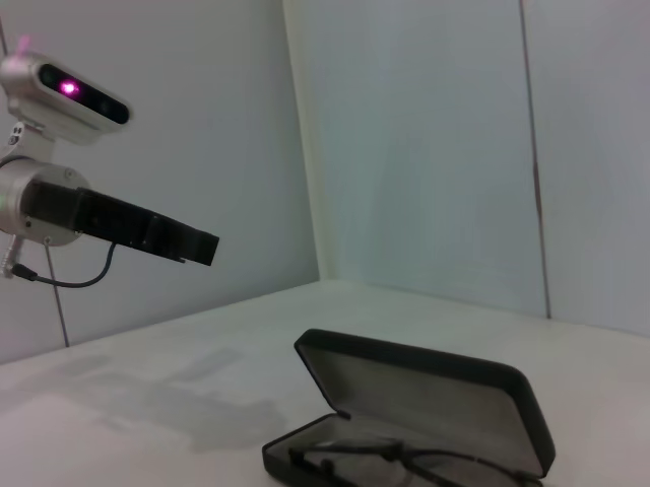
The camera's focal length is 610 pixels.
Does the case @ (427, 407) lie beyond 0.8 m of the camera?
no

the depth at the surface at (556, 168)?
It's about 0.579 m away.

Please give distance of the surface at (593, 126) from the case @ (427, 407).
I'd say 0.326 m.

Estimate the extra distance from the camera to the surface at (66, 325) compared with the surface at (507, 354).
Around 0.218 m, I think.

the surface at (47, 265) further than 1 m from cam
no

